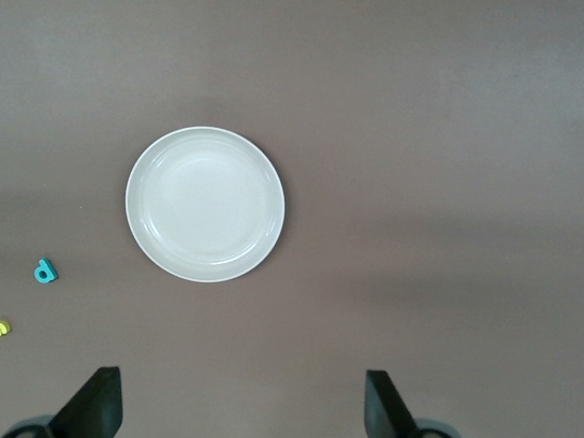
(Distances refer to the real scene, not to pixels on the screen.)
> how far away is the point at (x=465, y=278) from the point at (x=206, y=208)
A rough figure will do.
About 0.36 m
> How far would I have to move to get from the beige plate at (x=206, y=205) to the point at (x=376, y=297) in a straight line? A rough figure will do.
About 0.26 m
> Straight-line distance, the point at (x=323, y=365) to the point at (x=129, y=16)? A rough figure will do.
About 0.52 m
